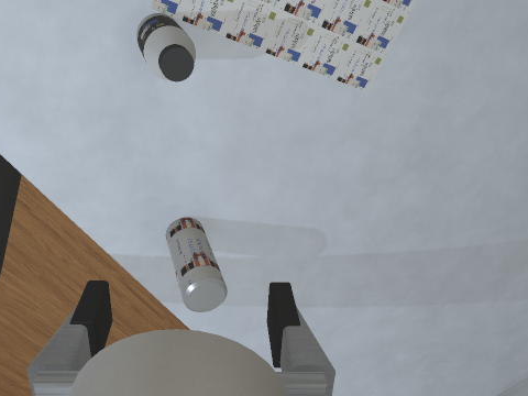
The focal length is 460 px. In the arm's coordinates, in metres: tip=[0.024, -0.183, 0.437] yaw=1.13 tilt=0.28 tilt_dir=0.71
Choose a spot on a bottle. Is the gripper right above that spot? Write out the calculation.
Bottle: at (166, 47)
Spot straight below the gripper: (118, 56)
Offset right in the image ~ 0.037 m
Offset up in the image ~ 0.032 m
Image right, in the arm's axes = (cos(yaw), sin(yaw)) = (cos(1.13), sin(1.13)) = (0.427, 0.904)
Image up, in the arm's axes = (-sin(yaw), cos(yaw)) = (-0.904, 0.427)
Move = offset right * image right + offset up * image up = 0.037 * (0.427, 0.904) + 0.032 * (-0.904, 0.427) = (-0.013, 0.047) m
Target = tip + move = (0.024, -0.183) + (-0.013, 0.047) = (0.011, -0.136) m
Length of the move = sqrt((-0.013)**2 + 0.047**2) = 0.049 m
Lined up (within 0.02 m)? 0.049 >= 0.02, so no
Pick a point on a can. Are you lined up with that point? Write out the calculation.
Can: at (195, 265)
Spot straight below the gripper: (118, 56)
Offset right in the image ~ 0.059 m
Offset up in the image ~ -0.220 m
Image right, in the arm's axes = (cos(yaw), sin(yaw)) = (cos(1.13), sin(1.13)) = (0.427, 0.904)
Image up, in the arm's axes = (-sin(yaw), cos(yaw)) = (-0.904, 0.427)
Move = offset right * image right + offset up * image up = 0.059 * (0.427, 0.904) + (-0.220) * (-0.904, 0.427) = (0.224, -0.041) m
Target = tip + move = (0.024, -0.183) + (0.224, -0.041) = (0.248, -0.224) m
Length of the move = sqrt(0.224**2 + (-0.041)**2) = 0.228 m
Lined up (within 0.02 m)? 0.228 >= 0.02, so no
